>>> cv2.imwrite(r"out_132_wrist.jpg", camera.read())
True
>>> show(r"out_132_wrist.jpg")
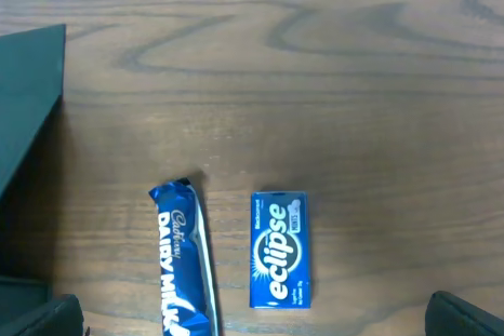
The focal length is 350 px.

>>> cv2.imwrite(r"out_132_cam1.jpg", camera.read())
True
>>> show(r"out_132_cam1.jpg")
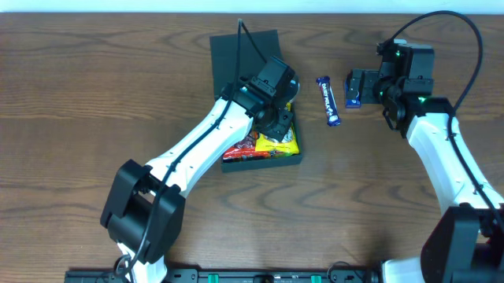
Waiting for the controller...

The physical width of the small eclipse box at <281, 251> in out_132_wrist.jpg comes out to 3.9 cm.
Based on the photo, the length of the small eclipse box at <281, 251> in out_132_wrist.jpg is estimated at 7.7 cm.
